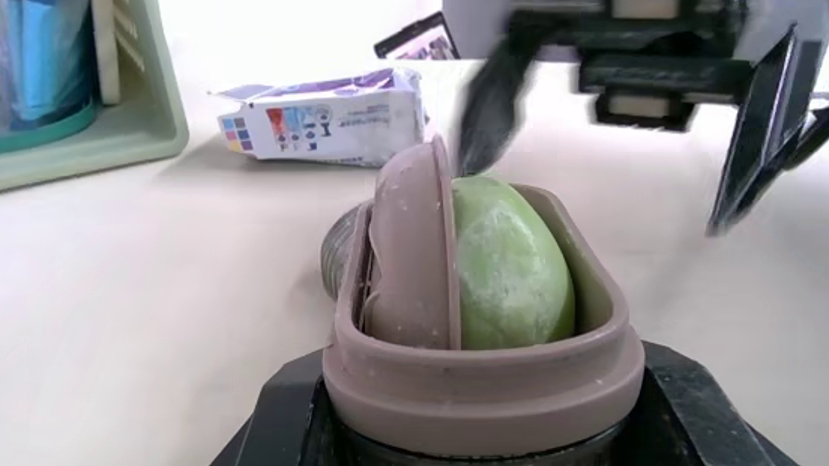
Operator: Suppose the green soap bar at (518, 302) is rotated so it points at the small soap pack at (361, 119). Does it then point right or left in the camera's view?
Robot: Left.
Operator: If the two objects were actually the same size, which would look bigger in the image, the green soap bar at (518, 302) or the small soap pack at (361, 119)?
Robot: The green soap bar.
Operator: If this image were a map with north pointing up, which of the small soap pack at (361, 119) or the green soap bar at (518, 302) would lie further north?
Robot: The small soap pack.
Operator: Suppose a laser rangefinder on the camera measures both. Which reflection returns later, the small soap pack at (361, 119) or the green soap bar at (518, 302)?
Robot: The small soap pack.
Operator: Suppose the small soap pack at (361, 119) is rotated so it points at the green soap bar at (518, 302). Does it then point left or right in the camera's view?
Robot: Right.
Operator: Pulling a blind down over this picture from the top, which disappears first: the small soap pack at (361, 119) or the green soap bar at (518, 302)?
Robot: The small soap pack.
